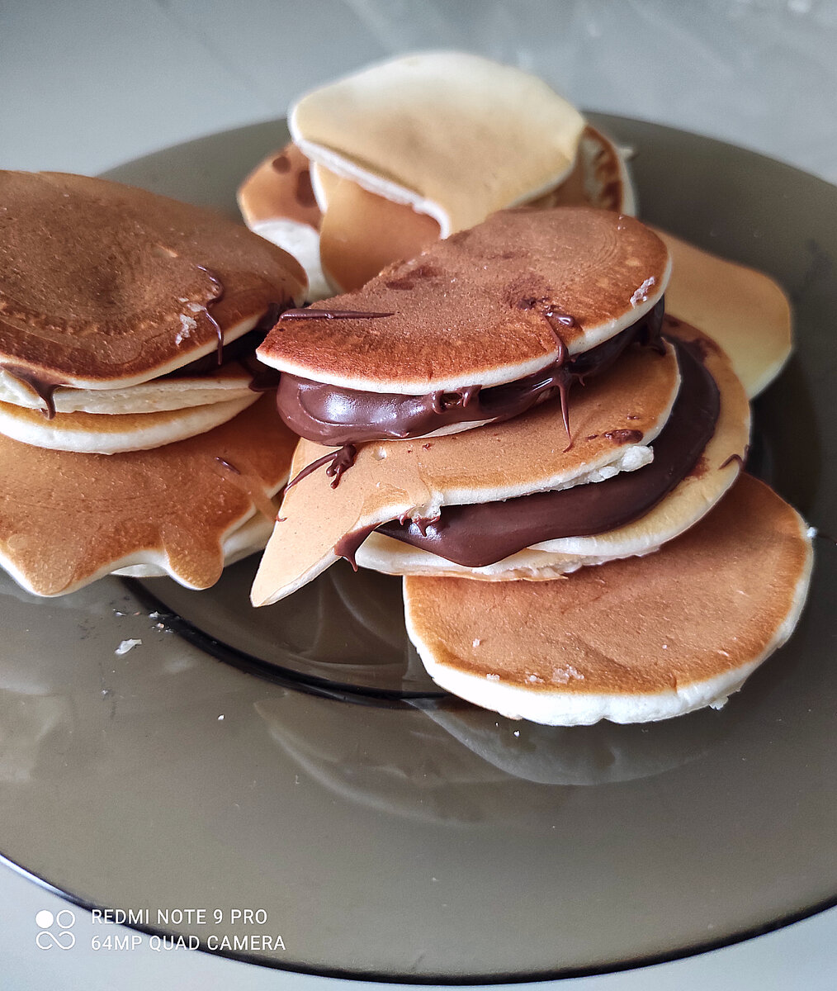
Input: Camera-to-pale pancake at pixel <469, 467> range?
A) 0.251 m
B) 0.137 m
Output: A
Input: Kindly provide the distance between the pancake sandwich at pixel <471, 329> and the chocolate spread at pixel <578, 502>.
A) 0.018 m
B) 0.039 m
Output: B
Input: How far off is the chocolate spread filling at pixel <455, 405> from the pale pancake at pixel <469, 467>?
A) 0.026 m
B) 0.013 m
Output: B
